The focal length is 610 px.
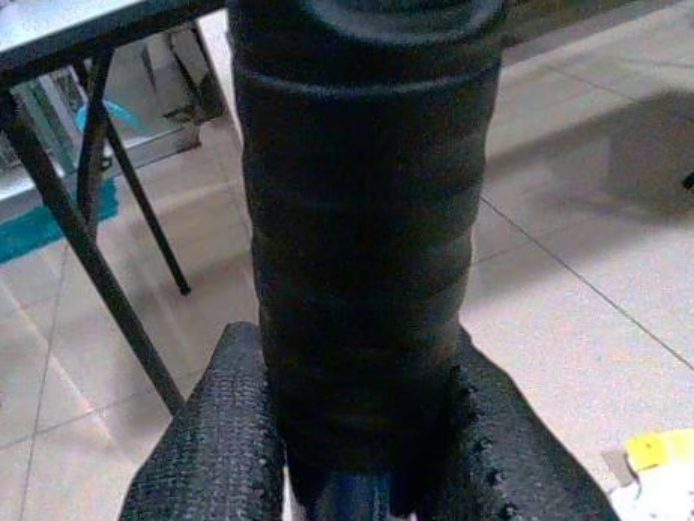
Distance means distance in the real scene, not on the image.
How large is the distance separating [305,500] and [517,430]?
0.101 feet

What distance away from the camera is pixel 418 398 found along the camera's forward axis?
2.68 inches

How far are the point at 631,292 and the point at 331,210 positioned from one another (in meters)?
1.147

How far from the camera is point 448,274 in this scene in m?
0.063

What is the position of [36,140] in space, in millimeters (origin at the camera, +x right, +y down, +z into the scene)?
(-356, -138, 677)

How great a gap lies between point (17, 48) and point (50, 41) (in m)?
0.034

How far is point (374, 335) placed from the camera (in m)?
0.062

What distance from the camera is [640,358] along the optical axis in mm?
974

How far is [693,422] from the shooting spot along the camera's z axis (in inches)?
34.18

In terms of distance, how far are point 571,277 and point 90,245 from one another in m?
0.843

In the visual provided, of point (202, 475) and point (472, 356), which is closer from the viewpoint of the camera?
point (202, 475)

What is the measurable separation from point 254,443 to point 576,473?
0.034m

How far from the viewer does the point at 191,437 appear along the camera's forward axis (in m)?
0.063

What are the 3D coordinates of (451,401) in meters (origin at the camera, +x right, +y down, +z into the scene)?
(0.013, 0.017, 0.075)

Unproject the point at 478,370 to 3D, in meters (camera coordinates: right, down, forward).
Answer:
(0.017, 0.014, 0.078)

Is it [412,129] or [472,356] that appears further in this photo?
[472,356]

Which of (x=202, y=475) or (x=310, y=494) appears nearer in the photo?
(x=202, y=475)

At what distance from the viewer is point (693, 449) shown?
31.35 inches

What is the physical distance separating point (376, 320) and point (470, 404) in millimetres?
19

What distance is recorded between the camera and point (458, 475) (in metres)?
0.068

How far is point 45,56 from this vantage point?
650 mm
